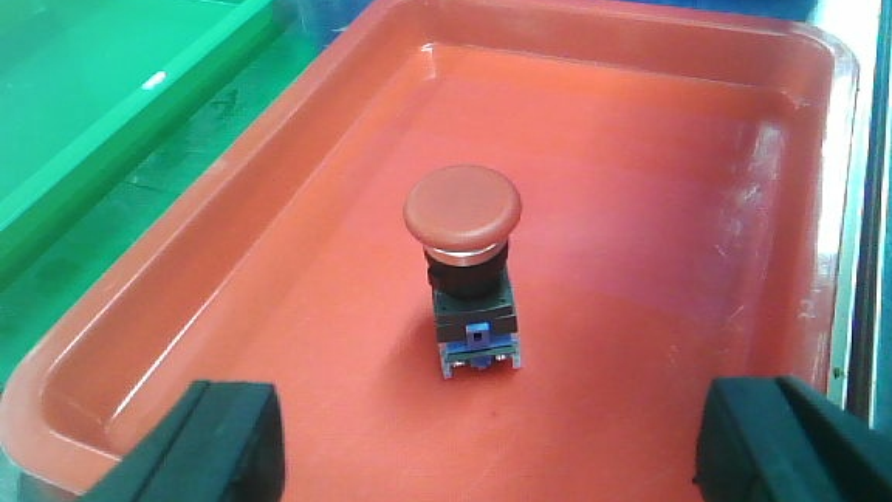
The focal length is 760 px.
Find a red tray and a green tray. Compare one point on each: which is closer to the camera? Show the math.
Red tray: at (672, 143), depth ~ 37.7 cm
Green tray: at (121, 27), depth ~ 50.2 cm
Depths: 37.7 < 50.2
Closer: red tray
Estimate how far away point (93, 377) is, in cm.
28.2
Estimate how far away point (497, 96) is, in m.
0.414
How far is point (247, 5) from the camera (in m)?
0.449
